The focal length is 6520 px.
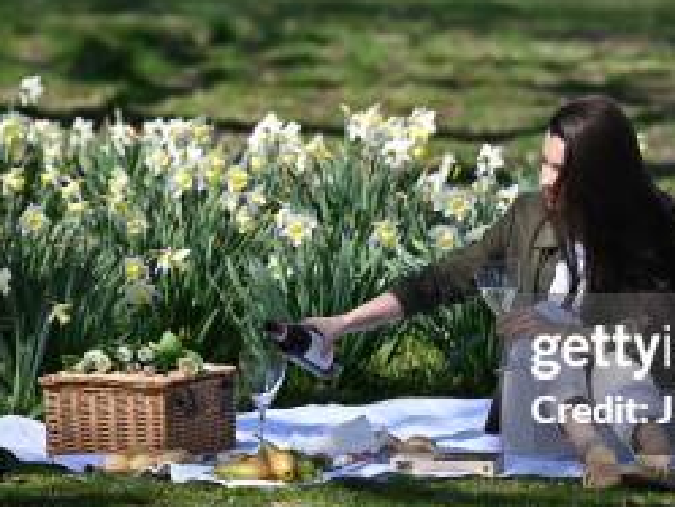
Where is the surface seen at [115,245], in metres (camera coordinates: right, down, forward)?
(-0.58, -0.02, 17.16)

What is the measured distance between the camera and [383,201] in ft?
58.8

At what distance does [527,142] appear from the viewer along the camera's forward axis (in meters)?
26.4

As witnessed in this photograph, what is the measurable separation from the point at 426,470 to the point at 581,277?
57cm

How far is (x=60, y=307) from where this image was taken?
1608 centimetres

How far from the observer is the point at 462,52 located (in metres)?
31.4

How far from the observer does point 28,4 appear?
3402cm

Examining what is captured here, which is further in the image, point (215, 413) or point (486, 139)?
point (486, 139)

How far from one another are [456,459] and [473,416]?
1.18 m

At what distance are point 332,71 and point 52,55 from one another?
1.31 metres

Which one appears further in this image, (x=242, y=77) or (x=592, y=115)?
(x=242, y=77)

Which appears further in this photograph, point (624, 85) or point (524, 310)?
point (624, 85)

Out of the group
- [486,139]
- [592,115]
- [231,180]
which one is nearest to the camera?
[592,115]

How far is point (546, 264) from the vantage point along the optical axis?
1528cm

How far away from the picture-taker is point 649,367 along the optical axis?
14814 mm

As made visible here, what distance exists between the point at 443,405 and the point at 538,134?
33.3 ft

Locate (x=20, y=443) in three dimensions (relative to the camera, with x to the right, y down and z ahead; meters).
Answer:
(-0.77, 0.46, 15.76)

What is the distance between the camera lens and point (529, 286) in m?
15.4

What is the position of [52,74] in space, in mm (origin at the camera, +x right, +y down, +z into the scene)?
(-1280, -805, 29340)

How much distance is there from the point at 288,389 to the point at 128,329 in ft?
2.19

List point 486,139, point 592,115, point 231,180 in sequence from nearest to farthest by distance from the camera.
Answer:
point 592,115 < point 231,180 < point 486,139

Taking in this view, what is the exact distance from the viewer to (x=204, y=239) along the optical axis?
17.3 m

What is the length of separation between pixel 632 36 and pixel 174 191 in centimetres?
1550
